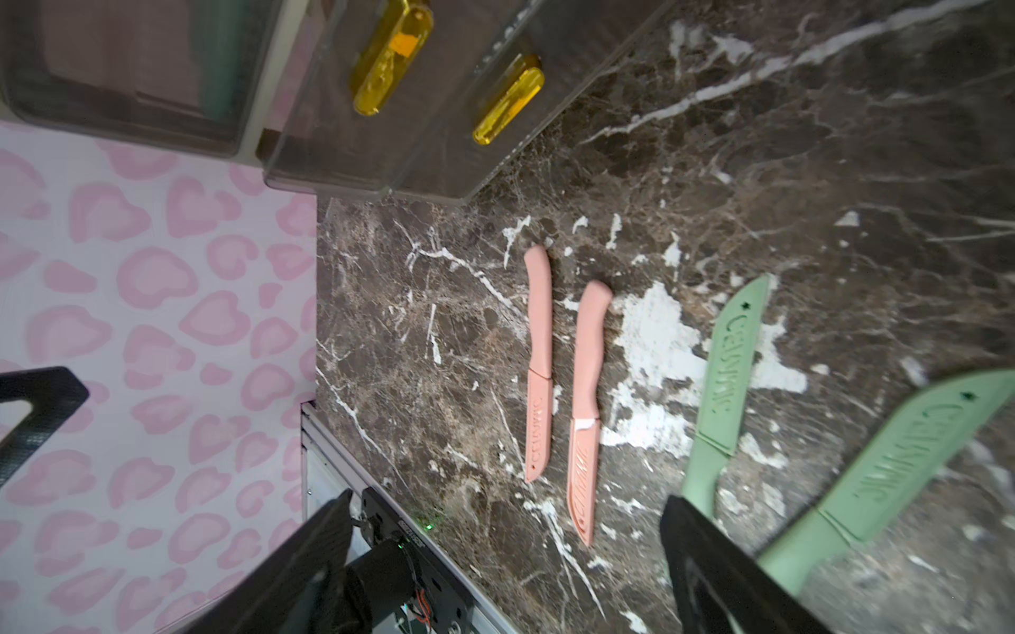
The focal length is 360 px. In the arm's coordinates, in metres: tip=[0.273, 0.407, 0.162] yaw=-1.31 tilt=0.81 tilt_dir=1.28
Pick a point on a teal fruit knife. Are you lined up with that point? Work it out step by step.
Teal fruit knife: pixel (738, 324)
Spot straight below the gripper: (678, 399)
Gap right in the picture ≈ 0.028 m
Gap up in the picture ≈ 0.043 m
Picture right, in the arm's axes = (cos(yaw), sin(yaw)) = (cos(-1.31), sin(-1.31)) = (0.258, -0.966)
Picture up, in the arm's axes = (-sin(yaw), cos(yaw)) = (0.966, 0.258)
Move = gap right × picture right + gap up × picture up = 0.028 × (0.258, -0.966) + 0.043 × (0.966, 0.258) = (0.049, -0.016) m
Target = tip + move = (0.273, 0.407) + (0.049, -0.016) = (0.322, 0.391) m
Length of the move = √(0.049² + (-0.016)²) = 0.052 m
Lined up (within 0.02 m)? 0.052 ≥ 0.02, so no
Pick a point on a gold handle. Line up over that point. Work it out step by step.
Gold handle: pixel (399, 36)
Spot straight below the gripper: (678, 399)
Gap right in the picture ≈ -0.059 m
Gap up in the picture ≈ 0.143 m
Picture right, in the arm's axes = (cos(yaw), sin(yaw)) = (cos(-1.31), sin(-1.31)) = (0.258, -0.966)
Picture up, in the arm's axes = (-sin(yaw), cos(yaw)) = (0.966, 0.258)
Move = gap right × picture right + gap up × picture up = -0.059 × (0.258, -0.966) + 0.143 × (0.966, 0.258) = (0.123, 0.094) m
Target = tip + move = (0.273, 0.407) + (0.123, 0.094) = (0.396, 0.501) m
Length of the move = √(0.123² + 0.094²) = 0.155 m
Lined up already (within 0.02 m)? 0.155 ≥ 0.02, so no
